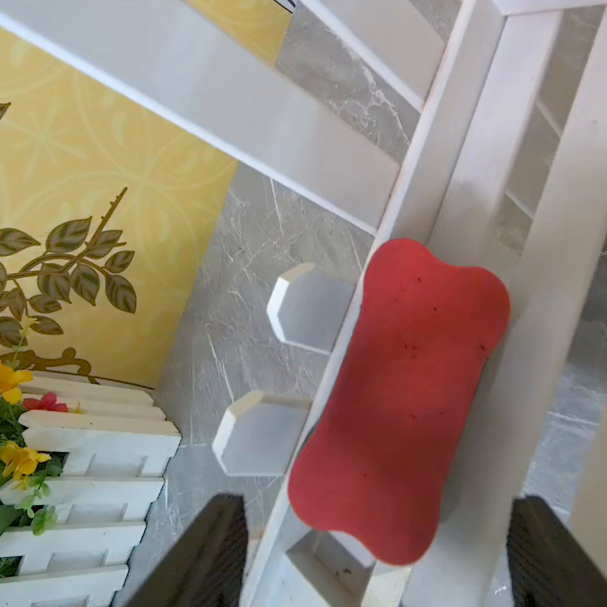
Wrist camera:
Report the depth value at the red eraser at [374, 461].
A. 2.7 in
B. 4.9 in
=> B
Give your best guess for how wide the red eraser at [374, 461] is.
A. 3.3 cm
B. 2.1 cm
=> A
